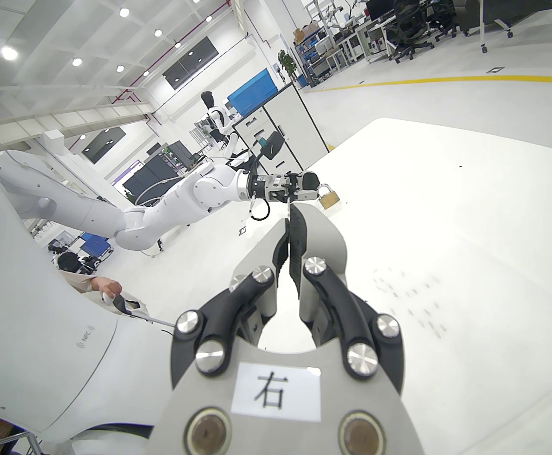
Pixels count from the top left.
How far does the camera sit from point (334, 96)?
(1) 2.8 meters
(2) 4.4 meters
2
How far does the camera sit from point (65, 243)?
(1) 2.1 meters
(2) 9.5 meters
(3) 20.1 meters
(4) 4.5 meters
4
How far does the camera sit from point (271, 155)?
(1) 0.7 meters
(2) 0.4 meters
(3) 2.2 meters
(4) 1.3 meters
2
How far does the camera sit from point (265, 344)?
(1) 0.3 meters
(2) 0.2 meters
1
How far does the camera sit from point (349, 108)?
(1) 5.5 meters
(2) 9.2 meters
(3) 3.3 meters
3
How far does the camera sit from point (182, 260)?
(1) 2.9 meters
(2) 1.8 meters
1
